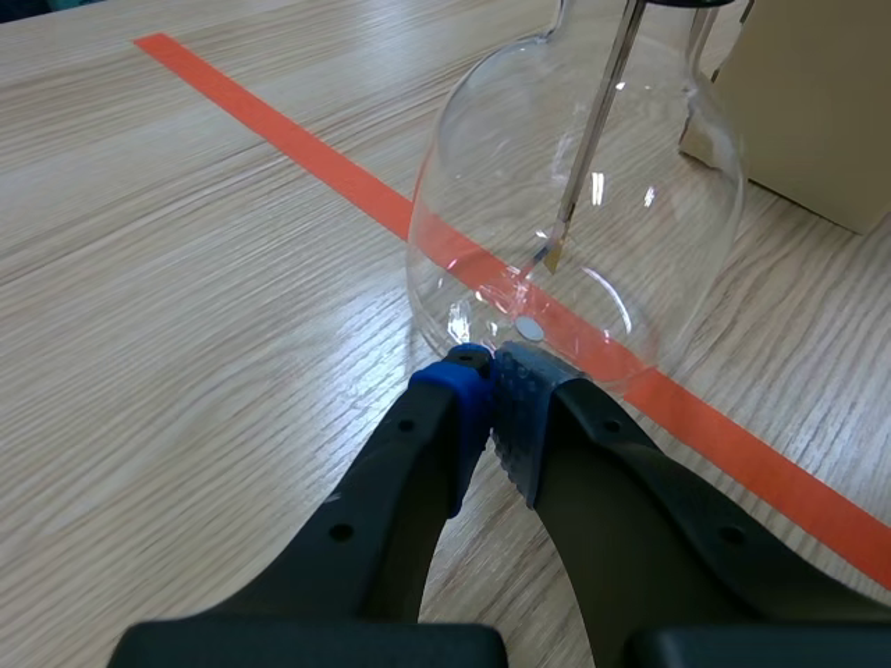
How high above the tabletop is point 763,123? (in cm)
~2.8 centimetres
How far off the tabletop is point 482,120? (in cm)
~8.1 centimetres
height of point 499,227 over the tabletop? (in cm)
~5.7 centimetres
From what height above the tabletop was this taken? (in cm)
~15.2 centimetres
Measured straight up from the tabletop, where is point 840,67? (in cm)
~6.0 centimetres
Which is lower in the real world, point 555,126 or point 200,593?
point 200,593
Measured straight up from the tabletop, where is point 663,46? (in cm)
~10.5 centimetres
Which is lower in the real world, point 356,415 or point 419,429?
point 356,415
